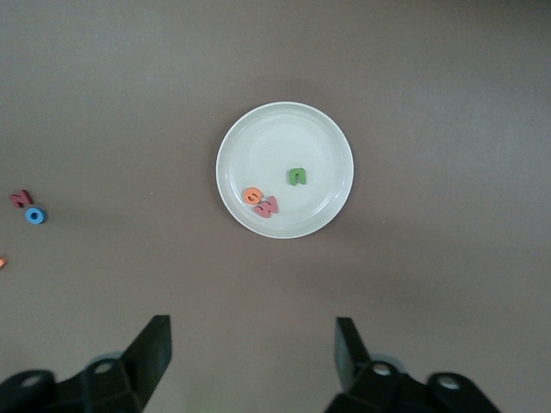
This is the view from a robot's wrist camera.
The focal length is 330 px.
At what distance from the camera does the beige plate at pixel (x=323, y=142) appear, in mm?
485 millimeters

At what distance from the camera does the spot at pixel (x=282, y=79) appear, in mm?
474 millimeters

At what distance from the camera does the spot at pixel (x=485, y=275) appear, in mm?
557 millimeters

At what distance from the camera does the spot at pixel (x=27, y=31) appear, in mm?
447 millimeters

